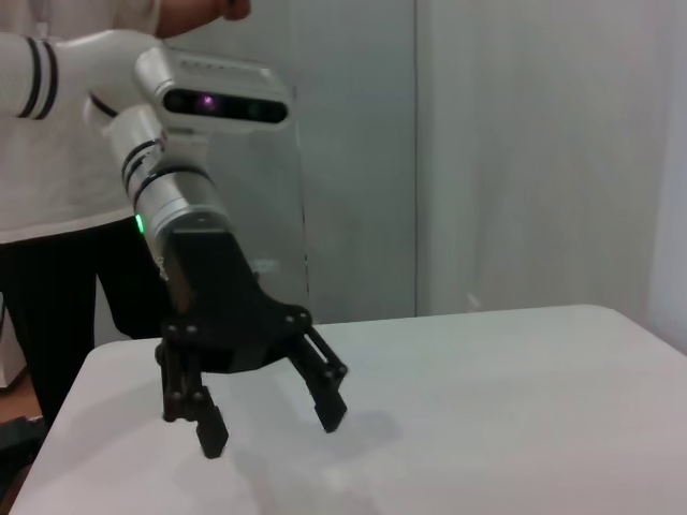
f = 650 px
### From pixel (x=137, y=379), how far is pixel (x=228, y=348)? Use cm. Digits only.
31

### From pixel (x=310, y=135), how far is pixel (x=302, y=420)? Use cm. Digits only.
153

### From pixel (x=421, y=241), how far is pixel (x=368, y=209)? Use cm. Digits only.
20

